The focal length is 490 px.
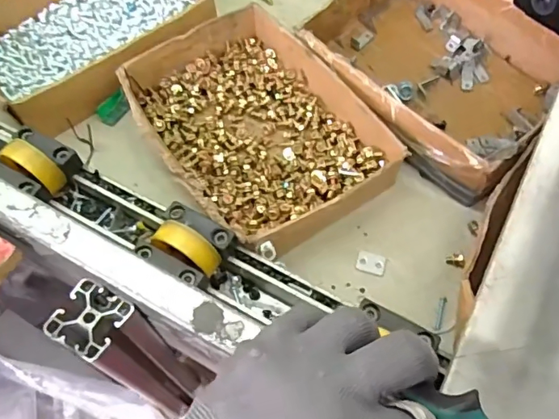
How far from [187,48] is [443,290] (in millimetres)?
299

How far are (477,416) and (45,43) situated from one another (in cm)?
48.4

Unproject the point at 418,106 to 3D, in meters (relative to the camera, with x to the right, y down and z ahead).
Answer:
(0.127, -0.094, 0.448)

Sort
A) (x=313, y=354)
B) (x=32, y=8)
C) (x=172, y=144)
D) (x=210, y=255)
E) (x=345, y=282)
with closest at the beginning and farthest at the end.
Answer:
(x=313, y=354)
(x=210, y=255)
(x=345, y=282)
(x=172, y=144)
(x=32, y=8)

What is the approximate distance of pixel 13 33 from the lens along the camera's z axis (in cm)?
49.4

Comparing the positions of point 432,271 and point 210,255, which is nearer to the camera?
point 210,255

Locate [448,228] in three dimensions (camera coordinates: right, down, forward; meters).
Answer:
(0.137, 0.015, 0.393)

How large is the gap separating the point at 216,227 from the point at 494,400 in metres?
0.198

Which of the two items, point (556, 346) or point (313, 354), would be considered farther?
point (556, 346)

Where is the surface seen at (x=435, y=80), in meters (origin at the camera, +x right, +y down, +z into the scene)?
(0.147, -0.122, 0.463)

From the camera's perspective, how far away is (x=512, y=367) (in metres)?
0.262

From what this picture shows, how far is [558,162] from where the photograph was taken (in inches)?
12.96

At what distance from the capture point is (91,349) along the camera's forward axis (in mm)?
290

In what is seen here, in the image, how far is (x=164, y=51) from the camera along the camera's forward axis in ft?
1.417

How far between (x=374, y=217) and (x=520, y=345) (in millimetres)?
158

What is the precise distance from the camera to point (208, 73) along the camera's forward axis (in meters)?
0.455

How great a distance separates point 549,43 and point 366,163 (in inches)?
8.37

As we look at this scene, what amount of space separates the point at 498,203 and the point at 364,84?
142 millimetres

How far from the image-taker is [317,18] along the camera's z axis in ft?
1.478

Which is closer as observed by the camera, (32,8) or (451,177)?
(451,177)

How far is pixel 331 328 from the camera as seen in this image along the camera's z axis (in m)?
0.208

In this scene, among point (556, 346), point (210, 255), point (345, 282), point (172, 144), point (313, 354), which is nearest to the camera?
point (313, 354)

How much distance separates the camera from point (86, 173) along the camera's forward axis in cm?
38.3
